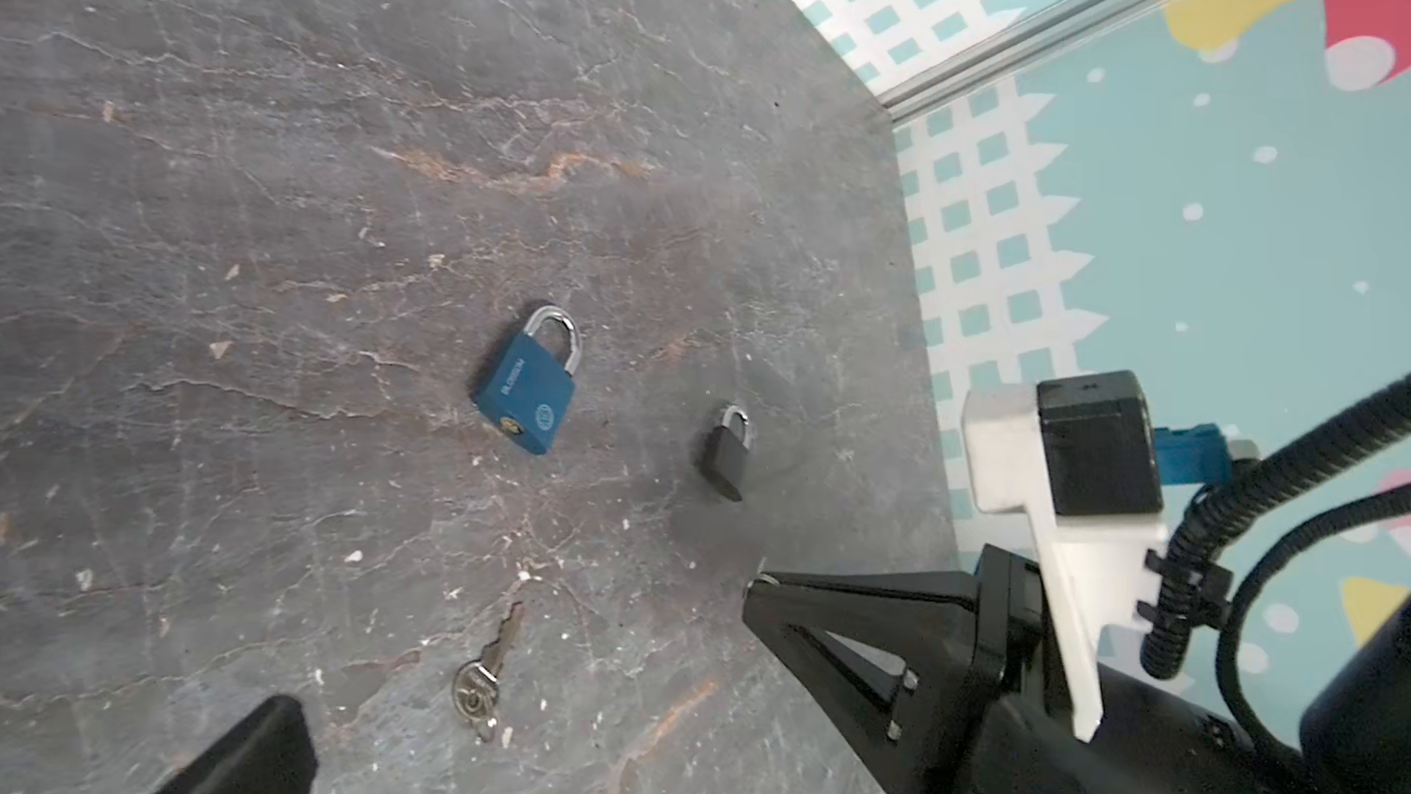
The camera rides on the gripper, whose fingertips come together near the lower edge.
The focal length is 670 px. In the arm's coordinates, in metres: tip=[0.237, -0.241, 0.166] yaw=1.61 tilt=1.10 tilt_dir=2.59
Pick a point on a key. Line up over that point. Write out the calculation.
Key: pixel (478, 678)
Where the gripper would land: (226, 689)
Error right in the image ≈ 0.085 m
Error up in the image ≈ 0.000 m
Image right, in the arm's axes = (cos(yaw), sin(yaw)) = (cos(1.61), sin(1.61)) = (-0.039, 0.999)
Image up, in the arm's axes = (-sin(yaw), cos(yaw)) = (-0.999, -0.039)
Move = error right × image right + error up × image up = 0.085 × (-0.039, 0.999) + 0.000 × (-0.999, -0.039) = (-0.003, 0.085) m
New position = tip + move = (0.237, -0.241) + (-0.003, 0.085) = (0.234, -0.156) m
Length of the move = √((-0.003)² + 0.085²) = 0.085 m
Lined up to begin with (within 0.02 m)? 0.085 ≥ 0.02, so no
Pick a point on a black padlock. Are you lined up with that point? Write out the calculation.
Black padlock: pixel (724, 461)
Where the gripper would land: (226, 689)
Error right in the image ≈ 0.233 m
Error up in the image ≈ 0.098 m
Image right, in the arm's axes = (cos(yaw), sin(yaw)) = (cos(1.61), sin(1.61)) = (-0.039, 0.999)
Image up, in the arm's axes = (-sin(yaw), cos(yaw)) = (-0.999, -0.039)
Move = error right × image right + error up × image up = 0.233 × (-0.039, 0.999) + 0.098 × (-0.999, -0.039) = (-0.107, 0.229) m
New position = tip + move = (0.237, -0.241) + (-0.107, 0.229) = (0.130, -0.012) m
Length of the move = √((-0.107)² + 0.229²) = 0.253 m
Lined up (within 0.02 m)? 0.253 ≥ 0.02, so no
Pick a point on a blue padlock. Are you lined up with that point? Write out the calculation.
Blue padlock: pixel (524, 395)
Where the gripper would land: (226, 689)
Error right in the image ≈ 0.088 m
Error up in the image ≈ 0.101 m
Image right, in the arm's axes = (cos(yaw), sin(yaw)) = (cos(1.61), sin(1.61)) = (-0.039, 0.999)
Image up, in the arm's axes = (-sin(yaw), cos(yaw)) = (-0.999, -0.039)
Move = error right × image right + error up × image up = 0.088 × (-0.039, 0.999) + 0.101 × (-0.999, -0.039) = (-0.104, 0.084) m
New position = tip + move = (0.237, -0.241) + (-0.104, 0.084) = (0.133, -0.157) m
Length of the move = √((-0.104)² + 0.084²) = 0.134 m
Lined up (within 0.02 m)? 0.134 ≥ 0.02, so no
